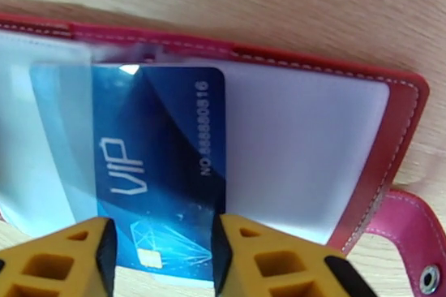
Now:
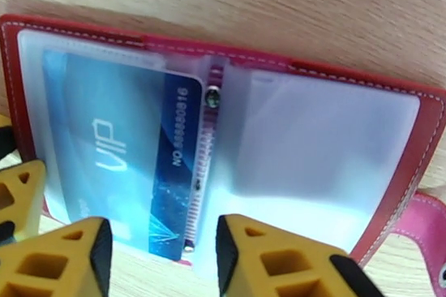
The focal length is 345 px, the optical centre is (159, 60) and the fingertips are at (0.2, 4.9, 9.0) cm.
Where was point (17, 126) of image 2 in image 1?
out of view
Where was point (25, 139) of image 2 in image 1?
out of view
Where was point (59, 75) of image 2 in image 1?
out of view
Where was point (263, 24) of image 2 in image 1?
[200, 7]
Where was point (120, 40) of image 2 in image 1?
[47, 30]
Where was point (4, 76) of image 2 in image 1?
out of view
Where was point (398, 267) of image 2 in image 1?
[374, 268]
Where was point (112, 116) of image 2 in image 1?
[45, 113]
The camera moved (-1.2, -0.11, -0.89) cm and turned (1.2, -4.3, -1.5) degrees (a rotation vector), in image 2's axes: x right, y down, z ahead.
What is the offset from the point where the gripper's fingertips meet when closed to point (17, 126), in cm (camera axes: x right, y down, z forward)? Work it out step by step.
Same point in image 1: out of view, so can't triangulate
Depth ≈ 13.2 cm
Right of the camera ≈ -5.9 cm
Down from the camera ≈ 2.7 cm
Offset = (right, down, depth) - fingertips = (-5.9, 2.7, 13.2) - (0.2, 4.9, 9.0) = (-6.1, -2.2, 4.2) cm
Between the fingers? no
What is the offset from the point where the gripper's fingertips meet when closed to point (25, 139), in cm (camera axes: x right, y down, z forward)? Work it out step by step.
Same point in image 1: out of view, so can't triangulate
Depth ≈ 13.3 cm
Right of the camera ≈ -5.6 cm
Down from the camera ≈ 3.3 cm
Offset = (right, down, depth) - fingertips = (-5.6, 3.3, 13.3) - (0.2, 4.9, 9.0) = (-5.8, -1.6, 4.3) cm
Between the fingers? no
